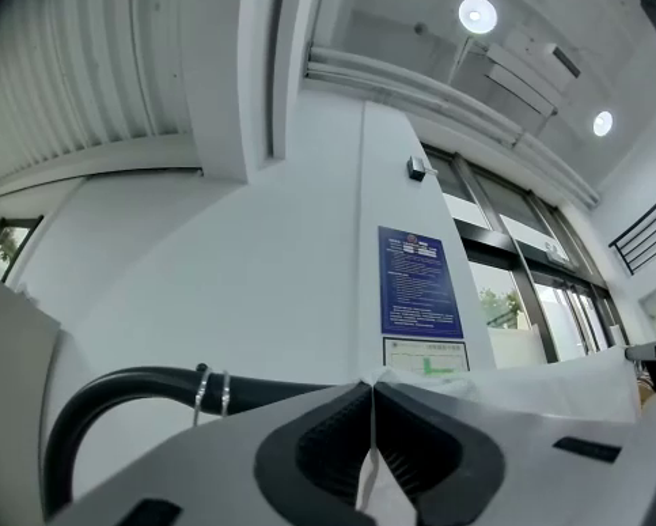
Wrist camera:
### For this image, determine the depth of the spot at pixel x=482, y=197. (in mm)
1838 millimetres.

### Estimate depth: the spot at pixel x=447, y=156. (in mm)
2547 millimetres.

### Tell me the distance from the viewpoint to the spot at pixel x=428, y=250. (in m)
0.782 metres.

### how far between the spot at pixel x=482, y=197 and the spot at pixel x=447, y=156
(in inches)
43.3 inches.

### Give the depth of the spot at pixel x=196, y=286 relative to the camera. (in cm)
61.9 centimetres.

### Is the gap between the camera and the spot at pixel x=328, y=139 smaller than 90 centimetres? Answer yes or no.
No.

